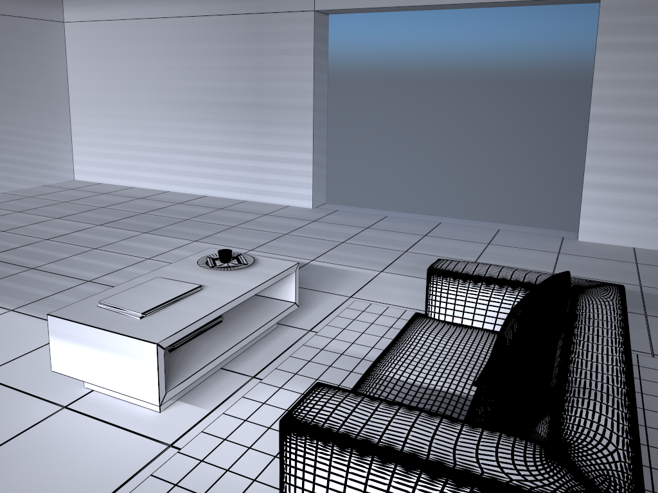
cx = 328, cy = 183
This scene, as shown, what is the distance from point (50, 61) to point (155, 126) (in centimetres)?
180

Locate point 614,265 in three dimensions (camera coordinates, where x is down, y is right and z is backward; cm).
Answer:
(67, 235, -465)

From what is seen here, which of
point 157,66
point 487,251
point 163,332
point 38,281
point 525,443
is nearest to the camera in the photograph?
point 525,443

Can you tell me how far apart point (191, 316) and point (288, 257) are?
2199 millimetres

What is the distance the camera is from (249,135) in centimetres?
681

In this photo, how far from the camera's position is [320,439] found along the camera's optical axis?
4.85ft

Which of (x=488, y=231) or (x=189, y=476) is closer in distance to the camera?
(x=189, y=476)

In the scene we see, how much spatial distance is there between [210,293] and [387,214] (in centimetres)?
371

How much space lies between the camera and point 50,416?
8.07 ft

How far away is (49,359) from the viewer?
116 inches

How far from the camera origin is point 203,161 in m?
7.18

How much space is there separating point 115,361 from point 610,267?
387 centimetres

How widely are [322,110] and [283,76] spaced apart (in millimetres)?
596

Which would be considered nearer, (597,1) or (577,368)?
(577,368)

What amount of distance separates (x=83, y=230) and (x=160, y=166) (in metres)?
2.11

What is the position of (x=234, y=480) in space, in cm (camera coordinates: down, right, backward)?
(109, -35, -208)

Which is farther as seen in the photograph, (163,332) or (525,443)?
(163,332)

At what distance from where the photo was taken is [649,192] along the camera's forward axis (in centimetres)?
506

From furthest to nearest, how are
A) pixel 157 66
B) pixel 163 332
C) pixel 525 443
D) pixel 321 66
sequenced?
pixel 157 66 > pixel 321 66 > pixel 163 332 > pixel 525 443

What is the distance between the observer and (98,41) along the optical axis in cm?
763

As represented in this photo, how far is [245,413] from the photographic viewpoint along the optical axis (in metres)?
2.50

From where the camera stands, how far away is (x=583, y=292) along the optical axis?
2500 millimetres

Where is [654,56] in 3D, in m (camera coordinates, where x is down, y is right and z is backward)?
(-1.10, 2.81, -4.89)
